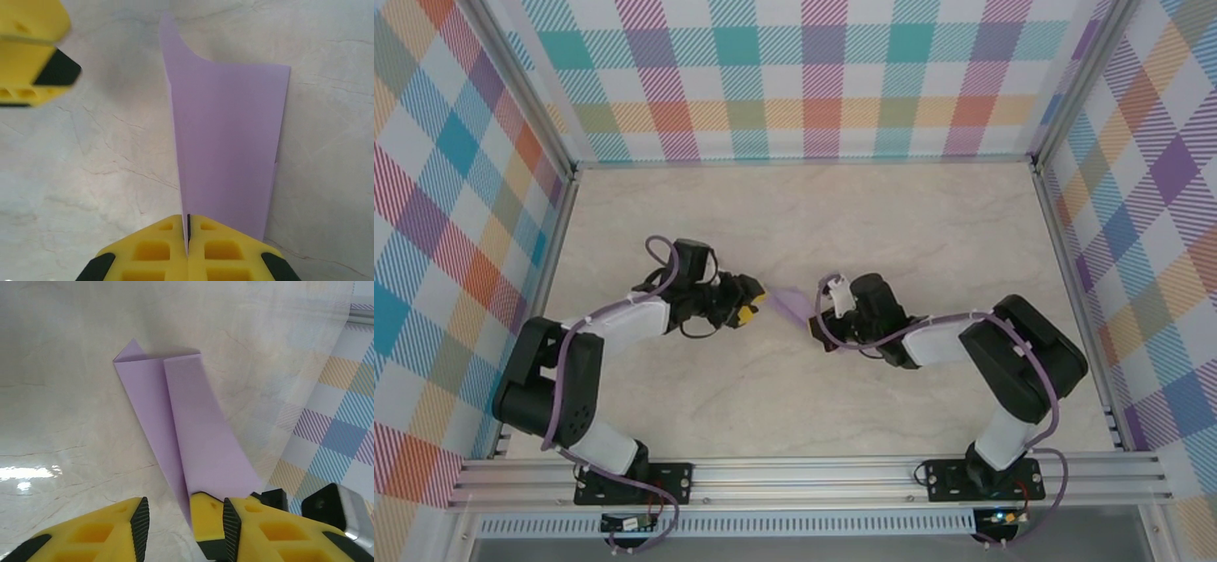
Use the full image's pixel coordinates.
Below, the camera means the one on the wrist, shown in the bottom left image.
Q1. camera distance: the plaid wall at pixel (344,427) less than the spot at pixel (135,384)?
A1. no

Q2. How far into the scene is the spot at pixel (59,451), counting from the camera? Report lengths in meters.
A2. It's 0.121 meters away.

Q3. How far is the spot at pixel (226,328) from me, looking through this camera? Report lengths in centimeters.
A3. 19.5 centimeters.

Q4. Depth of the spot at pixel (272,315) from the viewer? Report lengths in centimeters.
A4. Estimated at 25.3 centimeters.

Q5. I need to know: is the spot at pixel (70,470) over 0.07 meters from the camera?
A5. yes

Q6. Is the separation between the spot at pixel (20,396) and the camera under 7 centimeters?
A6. no

